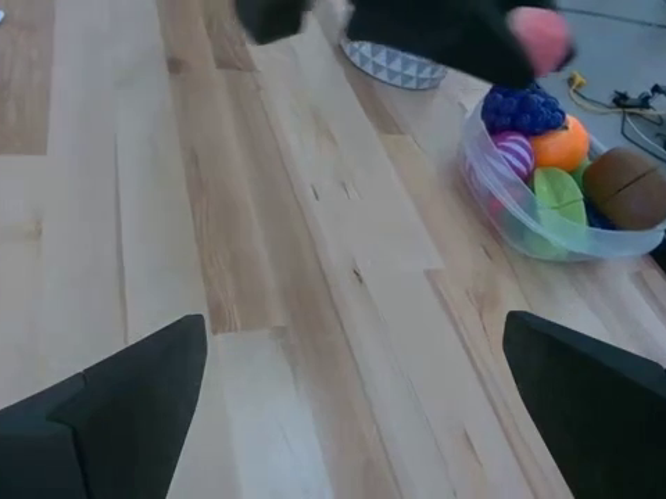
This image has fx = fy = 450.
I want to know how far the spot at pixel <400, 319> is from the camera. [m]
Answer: 0.295 m.
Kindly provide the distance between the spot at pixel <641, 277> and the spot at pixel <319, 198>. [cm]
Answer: 29.1 cm.
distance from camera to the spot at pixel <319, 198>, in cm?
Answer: 34.1 cm.
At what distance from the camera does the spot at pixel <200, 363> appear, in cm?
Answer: 10.0 cm.
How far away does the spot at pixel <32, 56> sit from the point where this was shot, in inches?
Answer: 13.5 in.
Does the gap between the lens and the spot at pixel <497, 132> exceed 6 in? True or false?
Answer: True.
